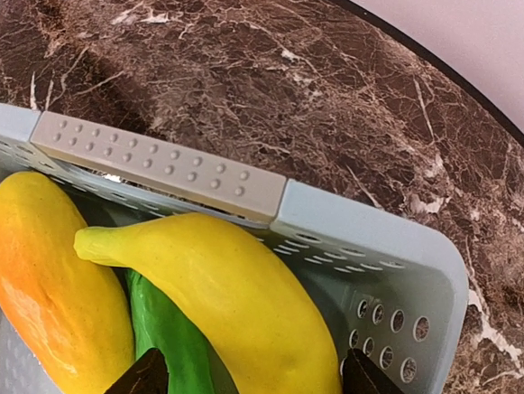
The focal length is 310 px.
Input: How far ahead along the tool axis is the dark green vegetable near (160, 325) from the TCP? Reply in plain English.
Output: The forward offset of the dark green vegetable near (160, 325) from the gripper's fingertips along the tool axis is 1.6 cm.
Input: The gripper needs to line up with the dark green vegetable near (160, 325); what side-to-side move does that take? Reply in plain English.
Output: Compared with the fingertips, the dark green vegetable near (160, 325) sits off to the side by 3.6 cm to the left.
